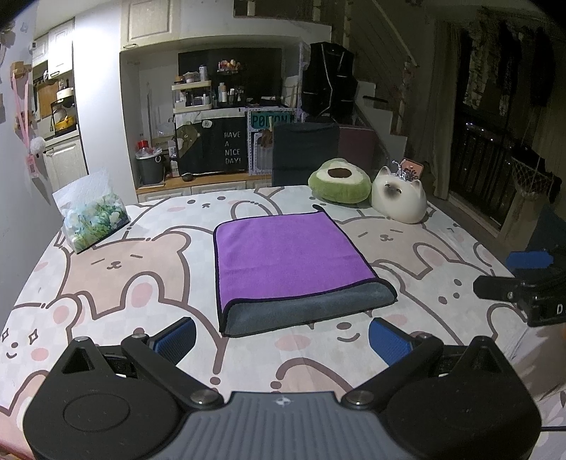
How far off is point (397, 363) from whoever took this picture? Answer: About 0.07 meters.
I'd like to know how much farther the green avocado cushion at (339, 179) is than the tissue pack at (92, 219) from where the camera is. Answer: About 0.15 meters.
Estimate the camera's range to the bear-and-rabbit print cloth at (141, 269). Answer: About 0.47 meters.
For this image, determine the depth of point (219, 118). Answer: About 1.91 meters.
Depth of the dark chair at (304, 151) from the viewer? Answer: About 1.34 meters.
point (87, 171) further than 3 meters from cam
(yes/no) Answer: No.
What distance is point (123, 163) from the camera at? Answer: About 1.82 meters.
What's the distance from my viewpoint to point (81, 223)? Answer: About 0.49 meters.
